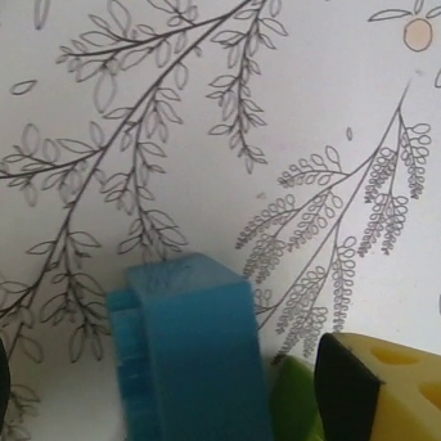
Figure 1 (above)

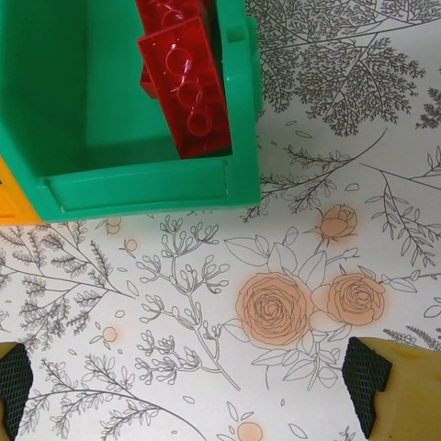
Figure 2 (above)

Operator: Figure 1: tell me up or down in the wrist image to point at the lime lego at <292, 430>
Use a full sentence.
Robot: Going by the hand-eye camera, the hand must shift toward the lime lego at <292, 430> down.
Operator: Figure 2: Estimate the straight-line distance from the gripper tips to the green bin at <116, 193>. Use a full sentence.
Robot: The gap between the jaw tips and the green bin at <116, 193> is about 4 in.
